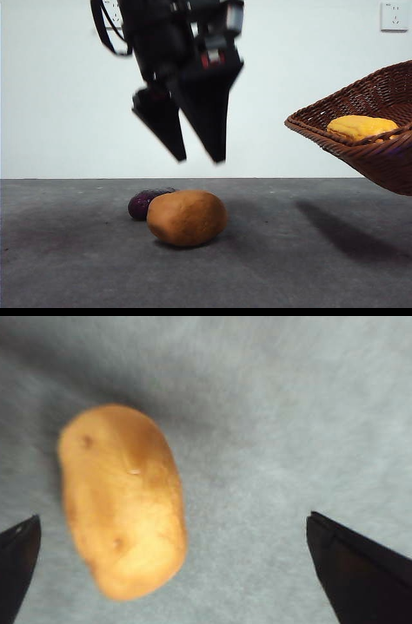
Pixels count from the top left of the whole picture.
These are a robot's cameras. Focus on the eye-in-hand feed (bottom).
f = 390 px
- Is the separation between the potato at <123, 498> and the tool tip below 6 cm? Return a boolean.
- True
